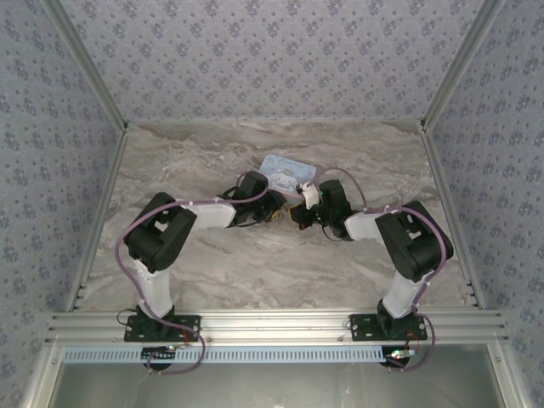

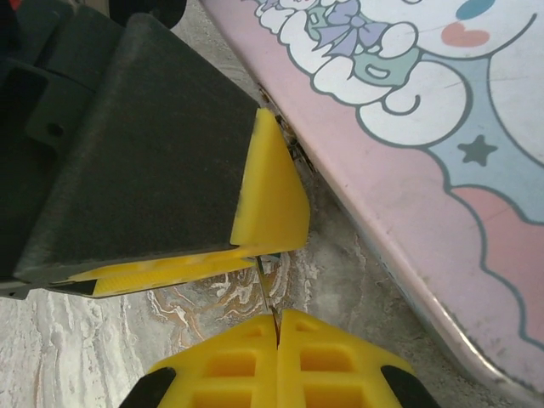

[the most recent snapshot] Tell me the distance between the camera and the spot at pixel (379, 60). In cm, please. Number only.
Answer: 7.3
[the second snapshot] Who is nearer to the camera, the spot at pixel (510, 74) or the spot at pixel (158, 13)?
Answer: spot at pixel (510, 74)
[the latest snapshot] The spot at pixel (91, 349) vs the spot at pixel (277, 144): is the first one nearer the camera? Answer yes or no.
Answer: No
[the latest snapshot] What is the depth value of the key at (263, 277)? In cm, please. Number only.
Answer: 14.2
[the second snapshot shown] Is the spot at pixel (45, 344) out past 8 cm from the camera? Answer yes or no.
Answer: Yes
